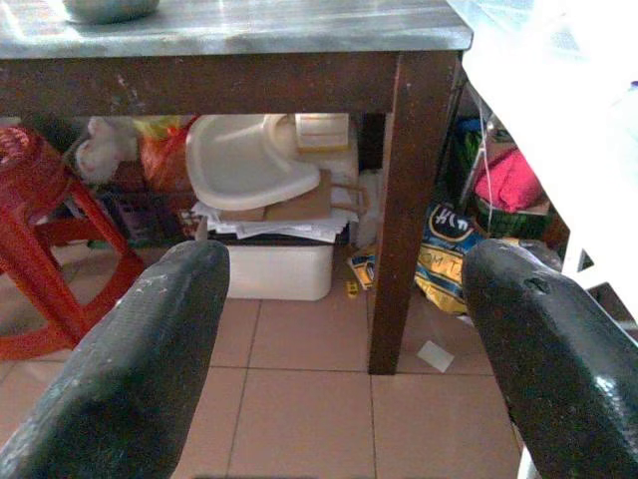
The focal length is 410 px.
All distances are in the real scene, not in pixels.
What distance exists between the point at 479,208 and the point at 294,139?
1.615ft

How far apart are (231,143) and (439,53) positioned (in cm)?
74.1

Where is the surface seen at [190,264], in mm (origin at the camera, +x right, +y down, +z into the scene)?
(-25, 5, 79)

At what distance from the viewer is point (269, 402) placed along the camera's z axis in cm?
86.3

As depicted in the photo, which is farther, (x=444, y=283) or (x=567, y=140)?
(x=444, y=283)

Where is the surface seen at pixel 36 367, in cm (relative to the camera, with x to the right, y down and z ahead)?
(-66.5, 30.0, 94.7)

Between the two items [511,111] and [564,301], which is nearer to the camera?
[564,301]

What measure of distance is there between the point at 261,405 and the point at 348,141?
660mm

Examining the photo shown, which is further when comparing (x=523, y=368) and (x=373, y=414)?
(x=373, y=414)

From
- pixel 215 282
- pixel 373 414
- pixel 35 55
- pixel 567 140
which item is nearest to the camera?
pixel 215 282

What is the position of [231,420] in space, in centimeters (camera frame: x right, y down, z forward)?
(-18.3, 37.6, 84.0)

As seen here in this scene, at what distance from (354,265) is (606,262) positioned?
2.764ft

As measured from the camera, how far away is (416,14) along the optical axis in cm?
43.9

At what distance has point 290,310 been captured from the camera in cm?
102.6

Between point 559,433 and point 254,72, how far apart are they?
1.504 feet

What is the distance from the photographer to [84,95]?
1.571ft

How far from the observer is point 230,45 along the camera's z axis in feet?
1.326

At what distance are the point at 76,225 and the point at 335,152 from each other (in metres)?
0.694

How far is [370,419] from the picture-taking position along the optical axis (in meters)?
0.830

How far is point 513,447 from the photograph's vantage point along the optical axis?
78.3 centimetres

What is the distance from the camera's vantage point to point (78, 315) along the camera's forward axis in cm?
86.3

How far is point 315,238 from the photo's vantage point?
88.9cm

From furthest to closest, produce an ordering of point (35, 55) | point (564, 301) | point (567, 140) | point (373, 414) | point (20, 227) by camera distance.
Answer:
point (373, 414) > point (20, 227) > point (35, 55) > point (567, 140) > point (564, 301)
